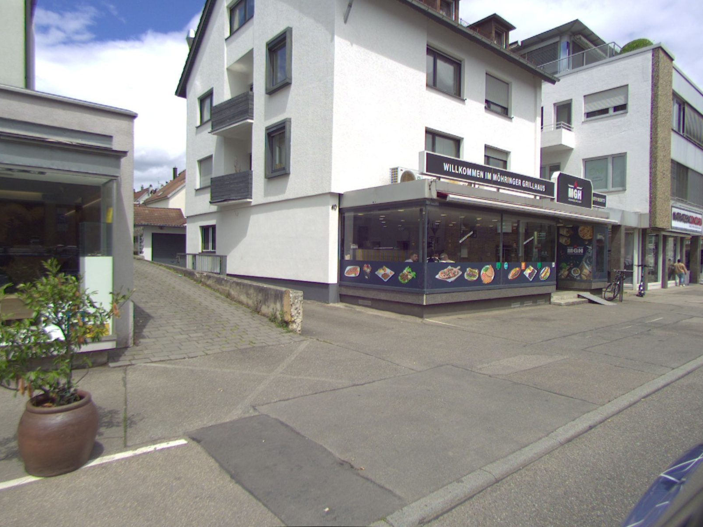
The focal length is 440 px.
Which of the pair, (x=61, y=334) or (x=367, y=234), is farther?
(x=367, y=234)

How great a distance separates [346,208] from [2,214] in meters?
8.11

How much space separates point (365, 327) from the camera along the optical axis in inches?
335

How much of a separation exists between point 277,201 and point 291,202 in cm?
85

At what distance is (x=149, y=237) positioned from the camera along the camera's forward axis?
25458 millimetres

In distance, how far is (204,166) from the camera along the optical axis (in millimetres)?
18645

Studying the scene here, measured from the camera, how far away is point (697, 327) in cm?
1016

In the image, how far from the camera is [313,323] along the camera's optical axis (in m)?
8.89

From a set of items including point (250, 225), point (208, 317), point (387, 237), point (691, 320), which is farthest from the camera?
point (387, 237)

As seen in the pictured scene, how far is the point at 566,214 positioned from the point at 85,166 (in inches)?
547

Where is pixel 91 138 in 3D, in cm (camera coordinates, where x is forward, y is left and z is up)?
(545, 338, 156)

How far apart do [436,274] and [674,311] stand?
314 inches

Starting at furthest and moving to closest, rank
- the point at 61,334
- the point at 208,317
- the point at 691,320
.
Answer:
1. the point at 691,320
2. the point at 208,317
3. the point at 61,334

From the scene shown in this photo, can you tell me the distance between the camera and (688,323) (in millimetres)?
10704

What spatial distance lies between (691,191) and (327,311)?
24.7m

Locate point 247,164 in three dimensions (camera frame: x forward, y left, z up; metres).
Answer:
(17.56, 4.26, 3.88)

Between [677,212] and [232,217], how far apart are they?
21.9 meters

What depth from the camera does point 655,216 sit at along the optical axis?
817 inches

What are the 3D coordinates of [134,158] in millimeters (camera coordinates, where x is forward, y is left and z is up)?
(5757, 2969, 1374)

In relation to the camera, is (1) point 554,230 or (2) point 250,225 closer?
(2) point 250,225

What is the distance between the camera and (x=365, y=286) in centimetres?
1151

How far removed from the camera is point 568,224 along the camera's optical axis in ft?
54.8

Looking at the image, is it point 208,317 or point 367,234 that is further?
point 367,234
